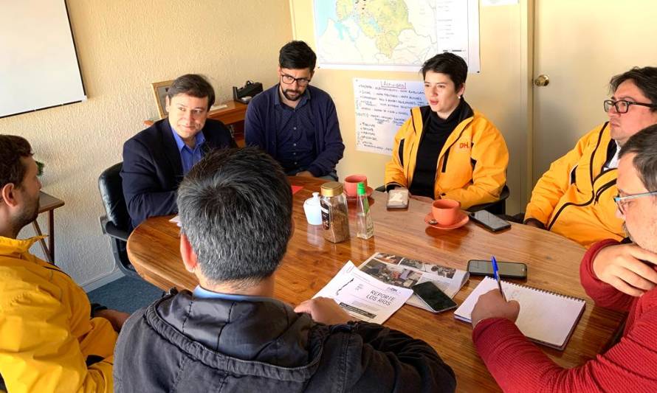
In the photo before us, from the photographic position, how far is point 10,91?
271cm

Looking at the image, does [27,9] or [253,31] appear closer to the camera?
[27,9]

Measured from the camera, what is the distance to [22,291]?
1.25 metres

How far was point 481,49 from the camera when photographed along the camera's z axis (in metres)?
2.94

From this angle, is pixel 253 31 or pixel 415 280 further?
pixel 253 31

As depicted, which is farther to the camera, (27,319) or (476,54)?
(476,54)

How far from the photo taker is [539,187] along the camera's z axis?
2.26 metres

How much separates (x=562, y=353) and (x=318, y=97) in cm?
218

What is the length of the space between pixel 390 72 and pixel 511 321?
101 inches

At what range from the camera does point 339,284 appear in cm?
146

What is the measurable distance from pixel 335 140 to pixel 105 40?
144 centimetres

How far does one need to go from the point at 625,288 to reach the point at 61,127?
2853 mm

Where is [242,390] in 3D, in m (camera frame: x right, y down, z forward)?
(-0.13, 0.28, 0.76)

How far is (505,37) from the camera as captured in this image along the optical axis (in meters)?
2.83

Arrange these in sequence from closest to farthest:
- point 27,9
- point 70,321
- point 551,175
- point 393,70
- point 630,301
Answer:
point 630,301 < point 70,321 < point 551,175 < point 27,9 < point 393,70

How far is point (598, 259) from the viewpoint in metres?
1.21

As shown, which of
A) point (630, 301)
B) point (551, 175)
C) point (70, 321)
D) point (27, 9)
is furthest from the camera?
point (27, 9)

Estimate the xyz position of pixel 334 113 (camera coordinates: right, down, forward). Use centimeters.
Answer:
(3, -48, 304)

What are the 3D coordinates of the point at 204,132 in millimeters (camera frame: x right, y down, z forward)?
(-597, -310, 2525)

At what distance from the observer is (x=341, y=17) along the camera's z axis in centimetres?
360

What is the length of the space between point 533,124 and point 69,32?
2622 mm

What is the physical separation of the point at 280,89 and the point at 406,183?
90cm

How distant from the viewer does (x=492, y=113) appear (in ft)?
9.96
